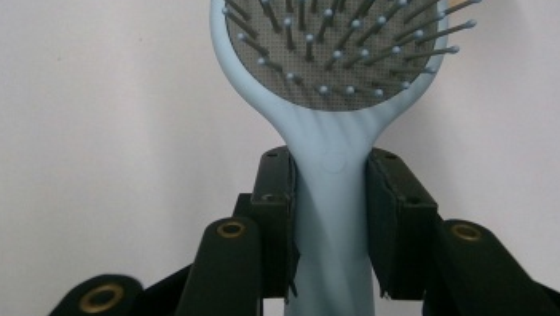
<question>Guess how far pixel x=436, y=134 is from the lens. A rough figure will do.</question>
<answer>0.23 meters</answer>
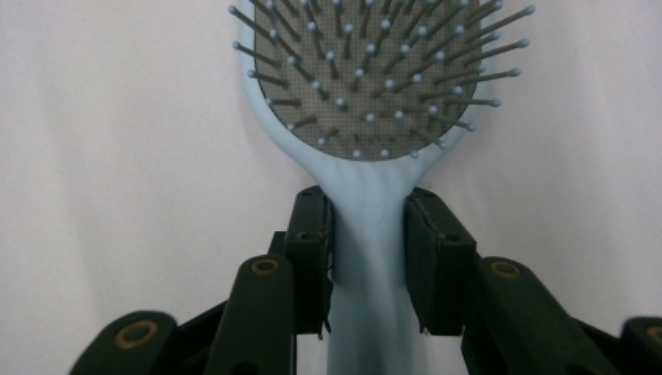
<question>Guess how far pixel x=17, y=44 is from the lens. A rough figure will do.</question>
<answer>0.11 meters</answer>
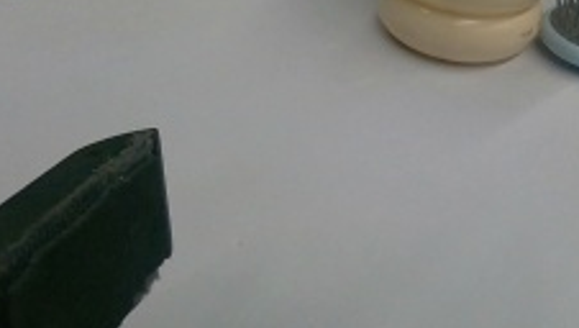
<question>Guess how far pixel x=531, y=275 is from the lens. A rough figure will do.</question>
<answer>0.21 meters</answer>
